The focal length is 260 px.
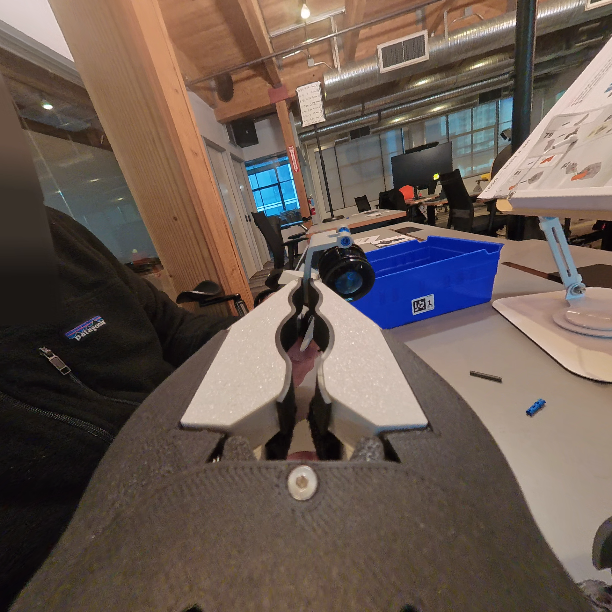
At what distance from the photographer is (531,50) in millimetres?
780

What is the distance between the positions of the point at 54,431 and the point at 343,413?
0.27 meters

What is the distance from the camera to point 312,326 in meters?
0.22

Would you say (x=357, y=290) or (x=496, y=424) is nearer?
(x=357, y=290)

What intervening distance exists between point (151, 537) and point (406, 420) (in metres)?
0.06

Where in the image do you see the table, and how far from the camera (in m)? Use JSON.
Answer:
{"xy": [541, 465], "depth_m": 0.203}

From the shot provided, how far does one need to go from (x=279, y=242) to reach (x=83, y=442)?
2.43 metres

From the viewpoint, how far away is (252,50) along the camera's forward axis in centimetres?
374.3

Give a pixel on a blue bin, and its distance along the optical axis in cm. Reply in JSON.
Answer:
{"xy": [430, 274], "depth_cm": 41.9}

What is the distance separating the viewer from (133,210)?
326.6cm

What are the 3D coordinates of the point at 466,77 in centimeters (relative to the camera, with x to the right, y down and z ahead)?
(302.0, -429.5, 482.2)

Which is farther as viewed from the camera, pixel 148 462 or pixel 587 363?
pixel 587 363

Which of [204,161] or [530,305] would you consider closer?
[530,305]

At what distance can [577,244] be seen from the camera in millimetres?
2304

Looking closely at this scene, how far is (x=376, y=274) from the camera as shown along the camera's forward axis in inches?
24.26

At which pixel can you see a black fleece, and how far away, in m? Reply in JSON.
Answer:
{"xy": [83, 364], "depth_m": 0.260}

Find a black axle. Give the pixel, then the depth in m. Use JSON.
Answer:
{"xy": [485, 376], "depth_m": 0.299}

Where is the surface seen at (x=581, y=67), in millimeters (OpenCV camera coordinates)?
(5302, -4596, 4946)

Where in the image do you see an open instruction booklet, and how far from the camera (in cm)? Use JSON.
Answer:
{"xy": [563, 149], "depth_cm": 34.6}

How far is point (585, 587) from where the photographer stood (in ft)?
0.39

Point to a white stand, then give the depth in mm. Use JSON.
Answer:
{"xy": [579, 317], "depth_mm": 344}

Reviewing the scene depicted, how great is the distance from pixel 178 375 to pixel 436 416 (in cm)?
7.2

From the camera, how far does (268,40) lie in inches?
138.16
